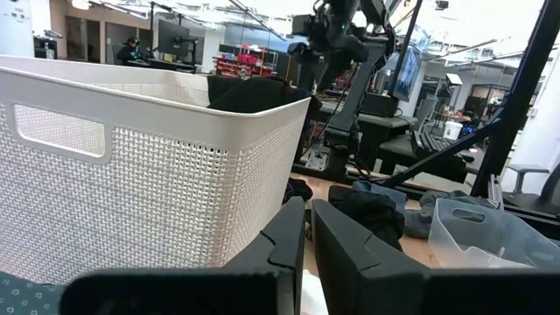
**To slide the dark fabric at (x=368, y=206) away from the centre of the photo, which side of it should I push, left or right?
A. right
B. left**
B.

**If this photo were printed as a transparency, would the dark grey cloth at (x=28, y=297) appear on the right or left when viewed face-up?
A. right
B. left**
B.

